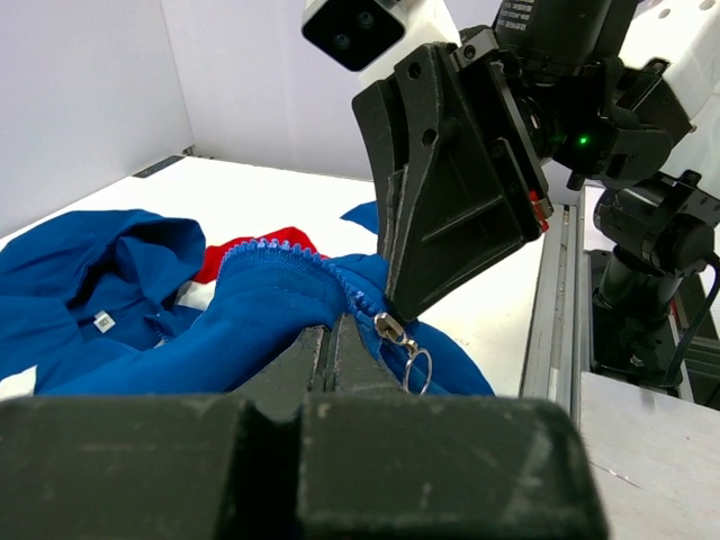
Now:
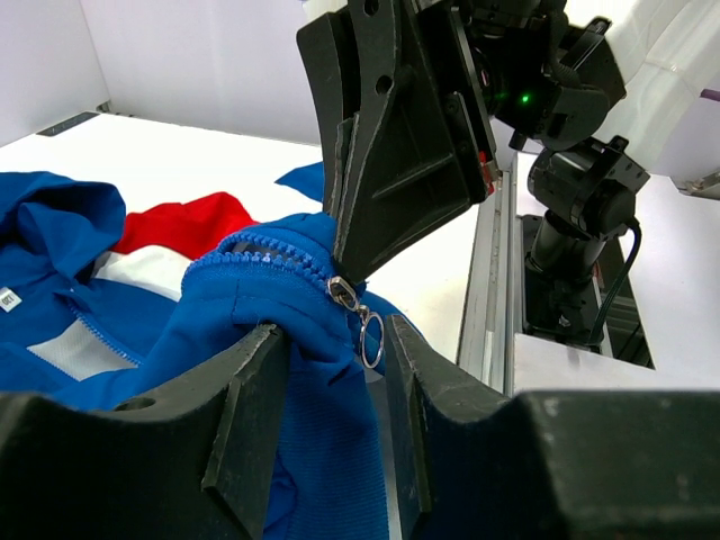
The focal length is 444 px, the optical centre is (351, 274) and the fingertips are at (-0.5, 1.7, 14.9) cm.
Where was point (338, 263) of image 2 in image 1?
[390, 301]
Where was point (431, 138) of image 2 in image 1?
[480, 182]
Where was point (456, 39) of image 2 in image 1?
[498, 92]
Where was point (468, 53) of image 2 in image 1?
[512, 103]
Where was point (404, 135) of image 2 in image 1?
[453, 180]
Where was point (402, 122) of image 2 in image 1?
[450, 168]
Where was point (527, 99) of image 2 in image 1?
[585, 141]
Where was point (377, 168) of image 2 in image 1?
[426, 213]
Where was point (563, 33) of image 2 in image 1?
[619, 75]
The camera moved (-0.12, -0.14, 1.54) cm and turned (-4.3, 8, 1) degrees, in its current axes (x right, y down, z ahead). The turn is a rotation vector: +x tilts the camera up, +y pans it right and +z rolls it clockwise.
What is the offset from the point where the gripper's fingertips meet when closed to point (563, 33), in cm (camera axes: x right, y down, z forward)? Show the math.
Same point in image 1: (619, 75)
Lens distortion: too large to triangulate
Estimated depth ≈ 24.9 cm
Right of the camera ≈ 12.1 cm
Down from the camera ≈ -13.7 cm
Offset = (right, down, depth) - fingertips = (12.1, -13.7, 24.9) - (-0.5, 1.7, 14.9) = (12.6, -15.4, 10.0) cm
Between the fingers? no
